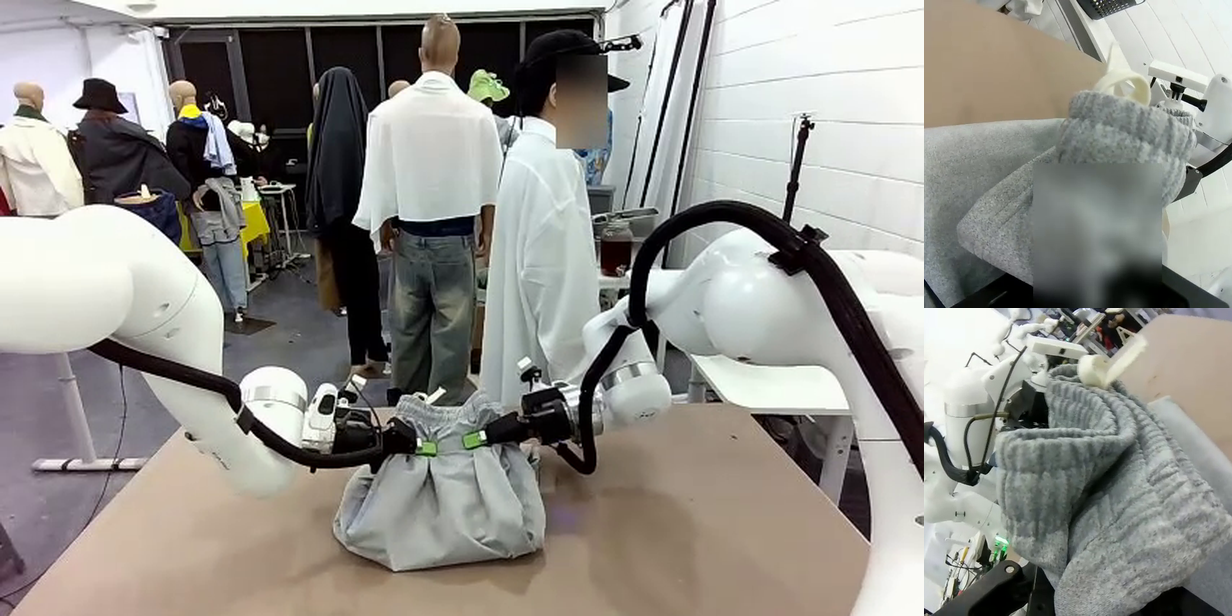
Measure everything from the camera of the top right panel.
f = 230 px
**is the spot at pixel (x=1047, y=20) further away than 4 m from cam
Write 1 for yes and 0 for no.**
0

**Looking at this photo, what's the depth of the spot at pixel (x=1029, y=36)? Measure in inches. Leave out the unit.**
12

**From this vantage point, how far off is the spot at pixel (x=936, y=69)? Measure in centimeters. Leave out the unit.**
16

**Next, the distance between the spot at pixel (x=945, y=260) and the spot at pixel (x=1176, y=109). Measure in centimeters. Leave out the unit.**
28

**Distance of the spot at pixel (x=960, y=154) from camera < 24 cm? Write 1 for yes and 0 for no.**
1

